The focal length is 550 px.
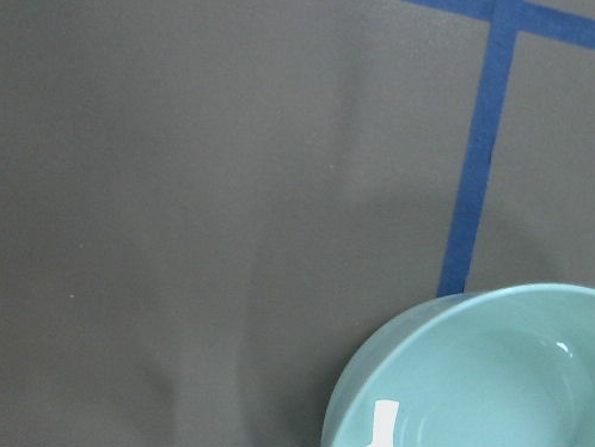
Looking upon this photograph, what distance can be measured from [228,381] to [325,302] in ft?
0.133

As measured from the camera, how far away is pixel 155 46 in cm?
17.0

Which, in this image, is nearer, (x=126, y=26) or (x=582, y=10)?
(x=126, y=26)

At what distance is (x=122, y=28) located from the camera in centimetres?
16.8

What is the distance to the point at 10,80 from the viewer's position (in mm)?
164

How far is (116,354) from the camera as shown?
0.174m

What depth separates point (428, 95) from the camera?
0.603 feet

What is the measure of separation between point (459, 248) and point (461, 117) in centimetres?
4.4

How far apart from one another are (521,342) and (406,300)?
41 mm

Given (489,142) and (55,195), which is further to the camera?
(489,142)

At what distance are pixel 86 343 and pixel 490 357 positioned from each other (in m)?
0.132

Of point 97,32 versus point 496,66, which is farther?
point 496,66

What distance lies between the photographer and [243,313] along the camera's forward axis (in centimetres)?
17.9

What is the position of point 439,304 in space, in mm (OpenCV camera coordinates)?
(42, 24, 165)

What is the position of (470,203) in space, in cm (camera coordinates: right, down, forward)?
(5.8, -0.7, 18.9)

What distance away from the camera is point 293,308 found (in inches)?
7.16

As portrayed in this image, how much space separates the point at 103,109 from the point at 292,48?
62 millimetres

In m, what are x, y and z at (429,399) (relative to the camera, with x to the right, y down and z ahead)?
(0.044, 0.059, 0.187)

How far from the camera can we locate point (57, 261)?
0.556 ft

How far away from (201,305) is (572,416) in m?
0.133

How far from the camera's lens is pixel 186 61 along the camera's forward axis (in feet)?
0.562
